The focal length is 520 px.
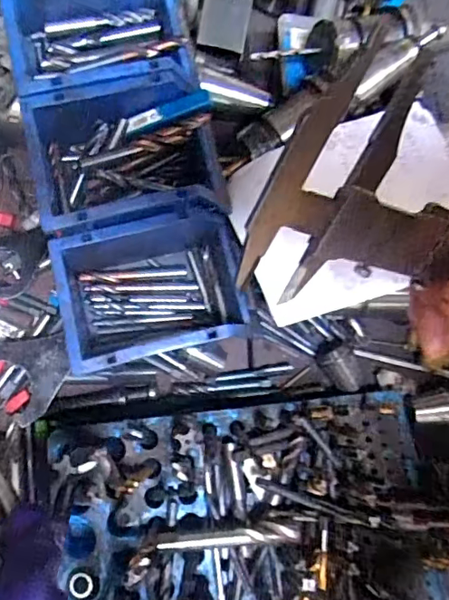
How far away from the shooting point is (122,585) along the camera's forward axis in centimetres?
37.2

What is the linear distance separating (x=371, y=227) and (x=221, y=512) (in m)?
0.26

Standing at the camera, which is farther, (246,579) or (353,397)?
(353,397)

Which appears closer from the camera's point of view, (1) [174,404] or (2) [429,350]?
(2) [429,350]

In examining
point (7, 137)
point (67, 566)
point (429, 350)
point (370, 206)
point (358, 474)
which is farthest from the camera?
point (7, 137)

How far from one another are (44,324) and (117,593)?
0.23 meters

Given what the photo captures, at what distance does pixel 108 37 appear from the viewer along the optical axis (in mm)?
439

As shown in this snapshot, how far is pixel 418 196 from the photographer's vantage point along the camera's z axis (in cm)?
46.7

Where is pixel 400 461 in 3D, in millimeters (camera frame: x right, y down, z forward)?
(143, 137, 461)

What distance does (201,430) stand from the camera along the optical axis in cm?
41.1

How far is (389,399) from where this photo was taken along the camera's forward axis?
1.522ft

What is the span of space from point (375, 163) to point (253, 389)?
0.924 ft

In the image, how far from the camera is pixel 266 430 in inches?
16.57

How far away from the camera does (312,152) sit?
206mm

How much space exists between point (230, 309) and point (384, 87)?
0.23 meters

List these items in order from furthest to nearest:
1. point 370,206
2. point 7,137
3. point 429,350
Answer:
1. point 7,137
2. point 429,350
3. point 370,206

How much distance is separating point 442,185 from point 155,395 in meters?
0.30

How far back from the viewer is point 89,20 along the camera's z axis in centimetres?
43.2

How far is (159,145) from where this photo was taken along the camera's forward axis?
1.377ft

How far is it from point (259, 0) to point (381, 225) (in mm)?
399

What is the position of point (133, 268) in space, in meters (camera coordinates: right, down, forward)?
(-0.083, -0.027, 0.449)

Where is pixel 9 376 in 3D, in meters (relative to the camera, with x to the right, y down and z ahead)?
(-0.189, 0.067, 0.426)

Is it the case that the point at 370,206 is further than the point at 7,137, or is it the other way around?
the point at 7,137
